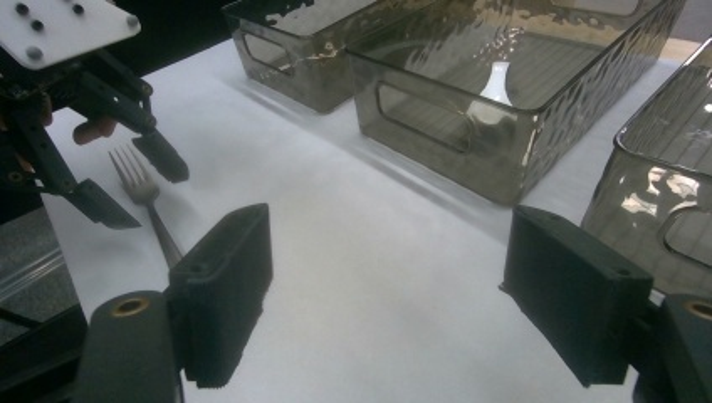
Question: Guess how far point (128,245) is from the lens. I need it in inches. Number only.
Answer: 10.6

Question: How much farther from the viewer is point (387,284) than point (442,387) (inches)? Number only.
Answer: 1.7

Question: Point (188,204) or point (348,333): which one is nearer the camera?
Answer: point (348,333)

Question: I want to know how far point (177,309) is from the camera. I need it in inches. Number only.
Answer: 2.6

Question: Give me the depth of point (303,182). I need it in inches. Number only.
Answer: 11.5

